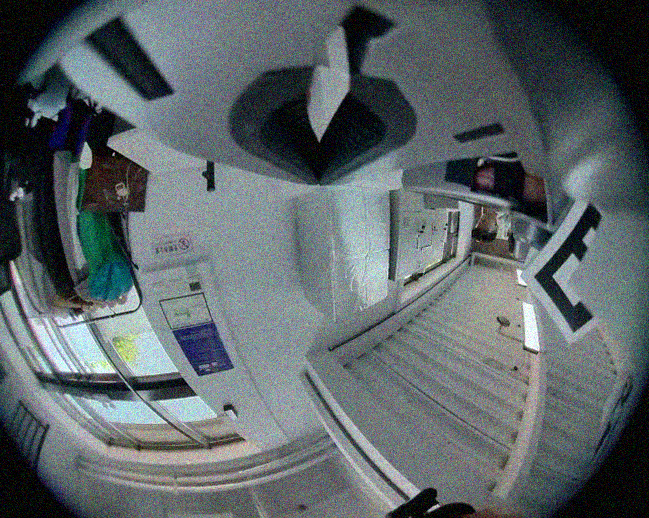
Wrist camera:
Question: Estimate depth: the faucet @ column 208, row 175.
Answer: About 59.1 cm.

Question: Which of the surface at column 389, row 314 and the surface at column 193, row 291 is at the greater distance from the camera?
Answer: The surface at column 389, row 314.

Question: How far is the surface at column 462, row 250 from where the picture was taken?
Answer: About 333.3 cm.

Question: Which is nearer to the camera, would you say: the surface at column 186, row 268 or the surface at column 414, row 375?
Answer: The surface at column 186, row 268.

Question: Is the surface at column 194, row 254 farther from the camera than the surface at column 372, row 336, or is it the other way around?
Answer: The surface at column 372, row 336.

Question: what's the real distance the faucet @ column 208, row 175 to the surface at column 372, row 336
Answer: About 193.9 cm.

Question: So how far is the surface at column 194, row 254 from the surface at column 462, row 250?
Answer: About 528.1 cm.

